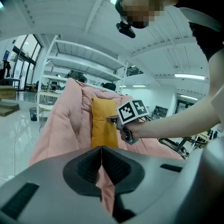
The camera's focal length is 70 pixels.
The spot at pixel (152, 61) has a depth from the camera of 2.4 m.
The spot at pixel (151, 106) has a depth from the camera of 4.5 m.
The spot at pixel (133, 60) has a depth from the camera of 2.4 m.
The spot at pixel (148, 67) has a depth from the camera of 2.9 m.
